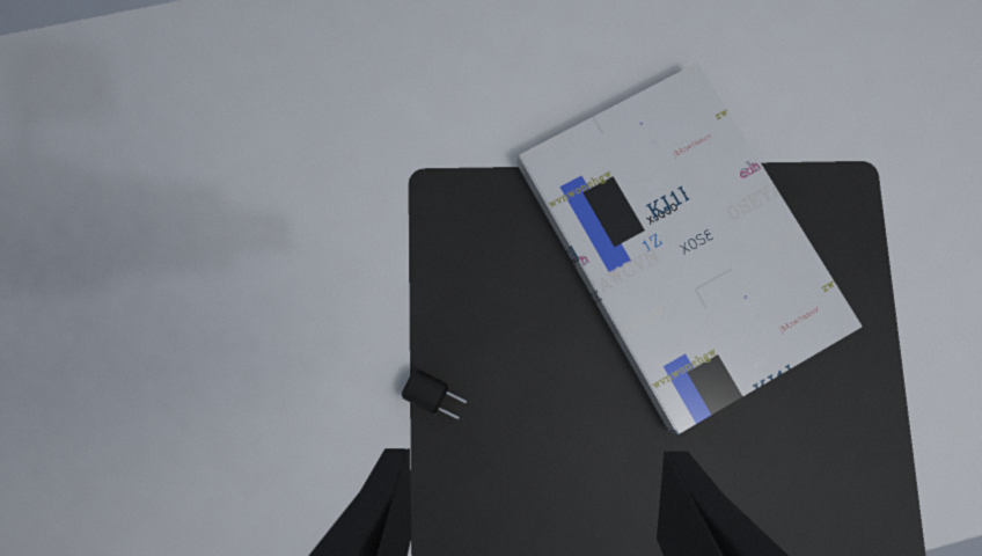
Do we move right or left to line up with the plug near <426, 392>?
Left.
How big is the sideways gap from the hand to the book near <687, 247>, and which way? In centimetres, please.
Right 13.6cm.
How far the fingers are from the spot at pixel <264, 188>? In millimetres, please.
396mm.
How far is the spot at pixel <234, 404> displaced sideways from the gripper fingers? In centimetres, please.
Left 20.2cm.
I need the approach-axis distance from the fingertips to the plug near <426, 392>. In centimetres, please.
27.5cm.
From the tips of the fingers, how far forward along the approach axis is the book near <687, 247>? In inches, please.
12.6in.
